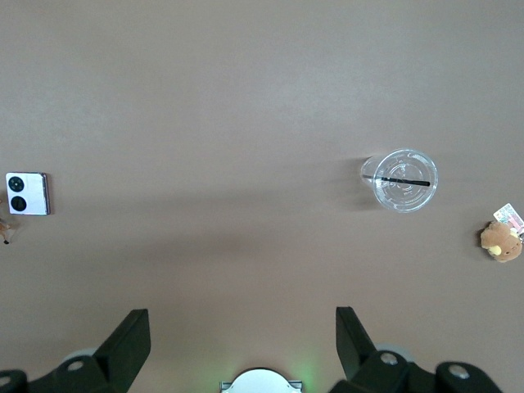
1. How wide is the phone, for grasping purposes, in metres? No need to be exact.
0.08 metres
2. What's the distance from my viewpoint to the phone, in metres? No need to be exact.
0.63 metres
